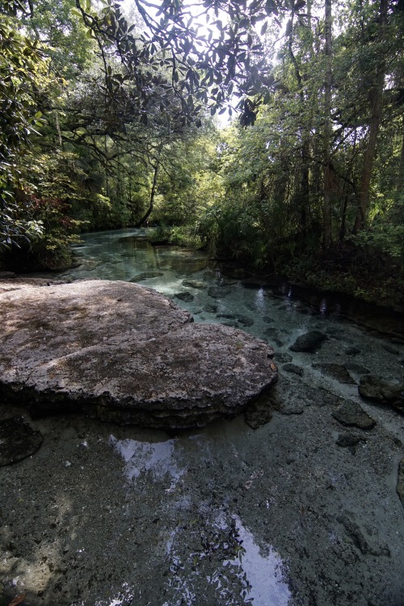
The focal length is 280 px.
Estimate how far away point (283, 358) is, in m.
3.613
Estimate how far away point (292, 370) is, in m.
3.336
